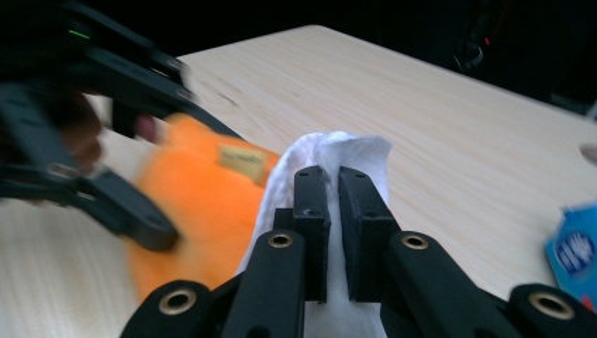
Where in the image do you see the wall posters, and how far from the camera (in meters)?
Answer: This photo doesn't show any wall posters.
Which object has the greater depth, point (483, 257) or the white wipe?
Answer: Point (483, 257).
How far from the camera would you say point (394, 130) is?
Answer: 0.366 m.
